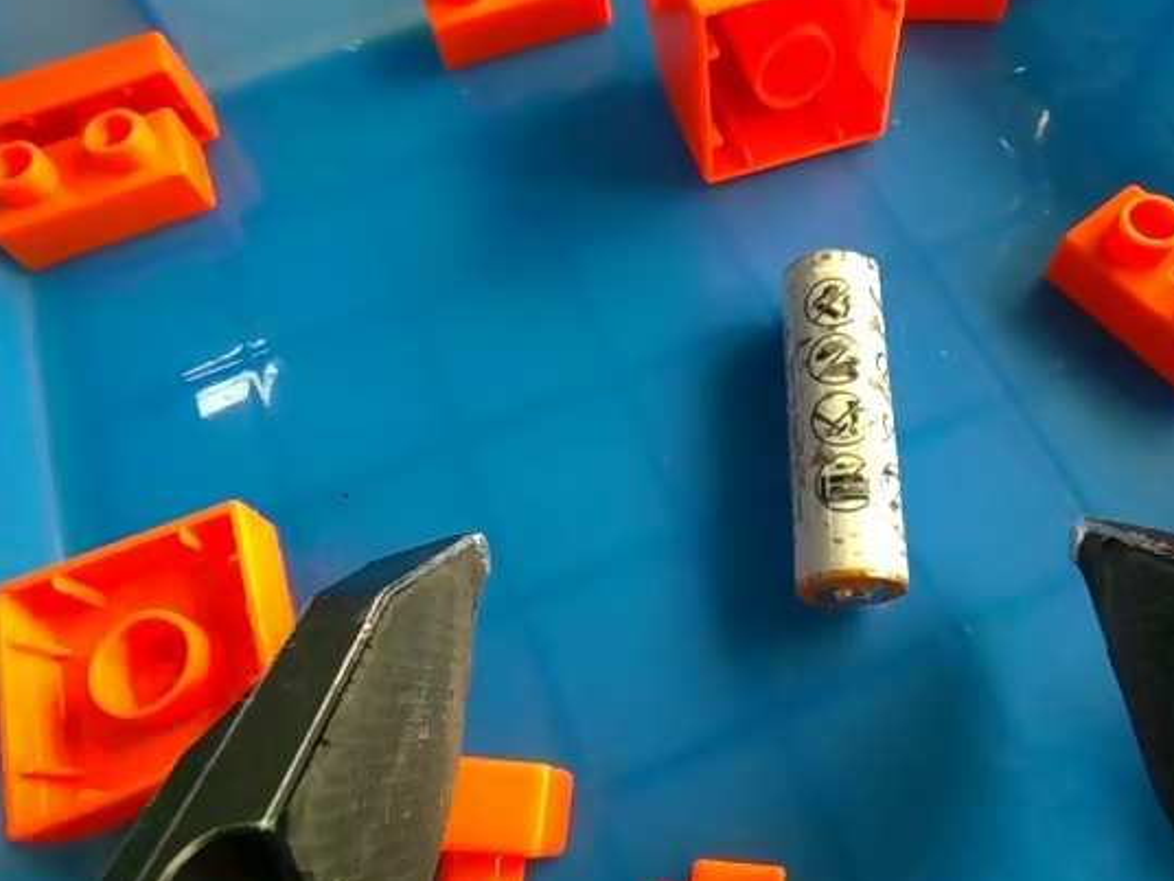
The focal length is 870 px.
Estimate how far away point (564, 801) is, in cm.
10.2
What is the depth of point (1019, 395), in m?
0.123
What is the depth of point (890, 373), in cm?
12.7
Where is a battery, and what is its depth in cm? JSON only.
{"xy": [846, 492], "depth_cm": 10.5}
